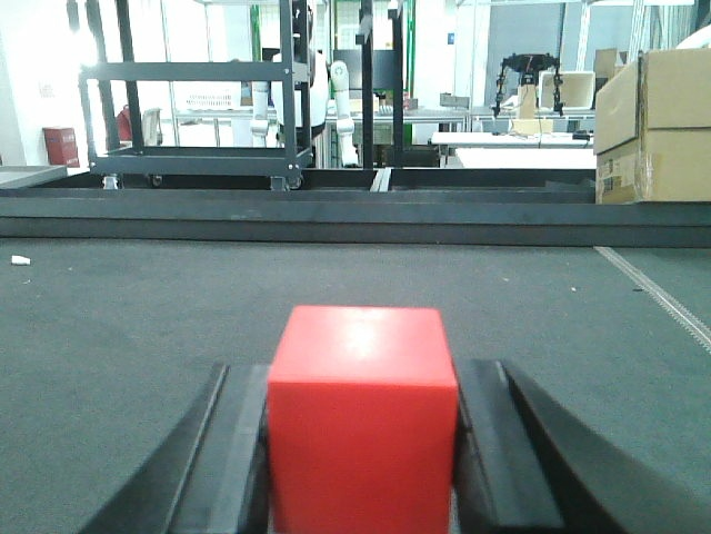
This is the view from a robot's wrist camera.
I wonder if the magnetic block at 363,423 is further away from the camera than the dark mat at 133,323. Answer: no
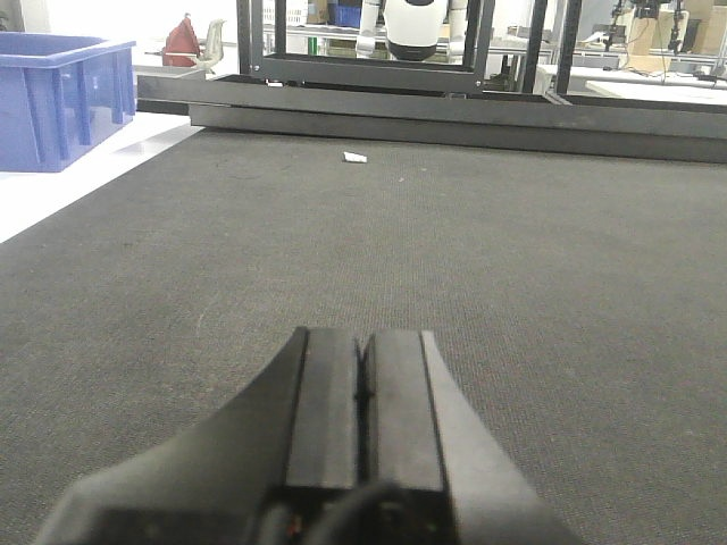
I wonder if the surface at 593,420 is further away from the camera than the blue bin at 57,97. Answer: no
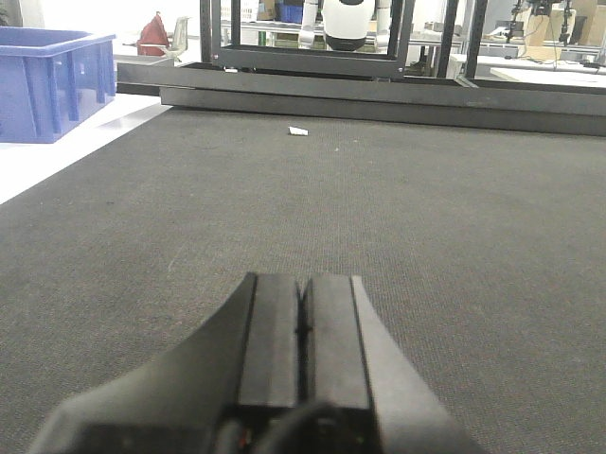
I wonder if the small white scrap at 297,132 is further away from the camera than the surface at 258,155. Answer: yes
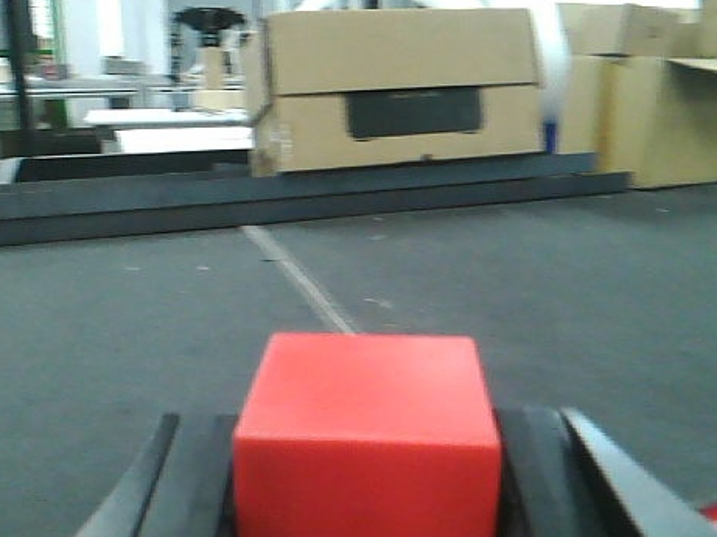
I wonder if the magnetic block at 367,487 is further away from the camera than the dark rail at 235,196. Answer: no
